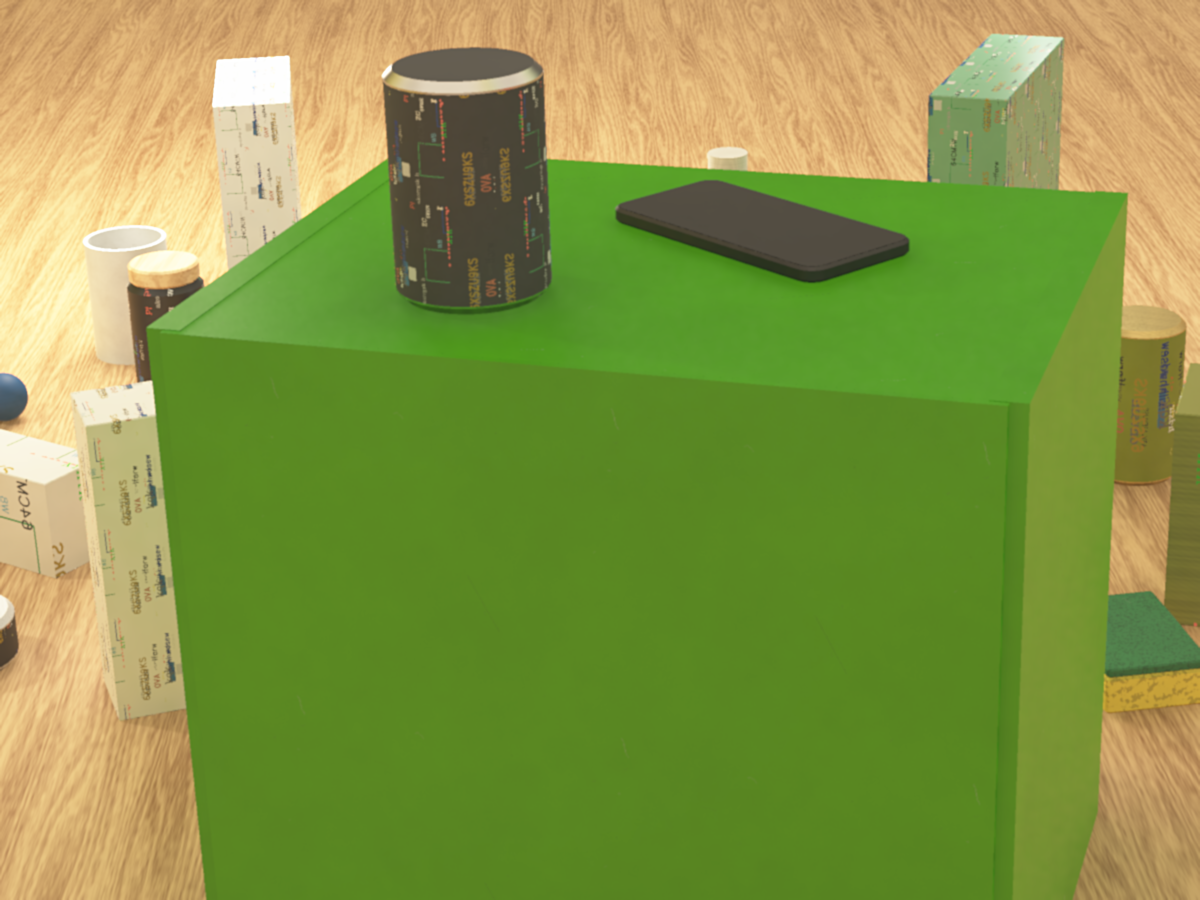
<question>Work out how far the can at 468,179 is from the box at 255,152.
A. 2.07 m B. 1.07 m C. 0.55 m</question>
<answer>B</answer>
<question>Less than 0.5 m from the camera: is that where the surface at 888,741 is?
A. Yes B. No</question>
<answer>B</answer>
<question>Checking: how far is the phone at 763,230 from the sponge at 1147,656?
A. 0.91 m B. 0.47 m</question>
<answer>B</answer>
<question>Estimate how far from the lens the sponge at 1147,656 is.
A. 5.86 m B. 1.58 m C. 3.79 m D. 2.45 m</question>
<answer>B</answer>
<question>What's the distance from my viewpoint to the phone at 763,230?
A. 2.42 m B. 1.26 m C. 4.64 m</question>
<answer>B</answer>
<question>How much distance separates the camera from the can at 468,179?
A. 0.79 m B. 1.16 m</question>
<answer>B</answer>
